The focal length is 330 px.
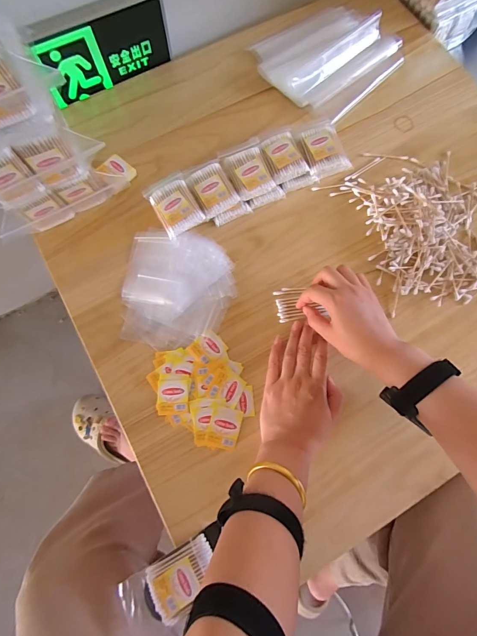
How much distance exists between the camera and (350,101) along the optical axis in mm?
532

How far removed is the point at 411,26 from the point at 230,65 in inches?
14.13

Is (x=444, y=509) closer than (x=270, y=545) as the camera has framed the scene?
No

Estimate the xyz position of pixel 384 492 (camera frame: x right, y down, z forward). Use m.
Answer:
(0.181, 0.217, 0.421)

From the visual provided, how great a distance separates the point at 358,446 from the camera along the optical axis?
1.414 feet

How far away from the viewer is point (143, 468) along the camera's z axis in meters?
0.432

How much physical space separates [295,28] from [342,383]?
0.622 m

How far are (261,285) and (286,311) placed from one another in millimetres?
53

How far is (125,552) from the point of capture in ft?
1.602

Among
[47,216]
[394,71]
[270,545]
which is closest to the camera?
[270,545]

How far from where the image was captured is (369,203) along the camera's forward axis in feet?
1.616

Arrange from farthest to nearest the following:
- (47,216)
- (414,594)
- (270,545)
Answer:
(47,216) > (414,594) > (270,545)

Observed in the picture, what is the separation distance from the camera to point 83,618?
390mm

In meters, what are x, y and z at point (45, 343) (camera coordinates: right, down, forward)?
(-0.545, 0.072, 0.963)

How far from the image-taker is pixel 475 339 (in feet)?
1.488

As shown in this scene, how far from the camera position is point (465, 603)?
369 millimetres

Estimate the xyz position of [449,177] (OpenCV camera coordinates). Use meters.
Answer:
(0.330, -0.220, 0.507)

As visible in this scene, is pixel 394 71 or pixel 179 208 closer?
pixel 179 208

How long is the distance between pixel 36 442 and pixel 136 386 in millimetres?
656

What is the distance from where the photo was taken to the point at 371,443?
17.07 inches

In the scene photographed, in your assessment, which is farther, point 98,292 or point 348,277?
point 98,292

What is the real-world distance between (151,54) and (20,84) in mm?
305

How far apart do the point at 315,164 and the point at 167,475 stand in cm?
47.4
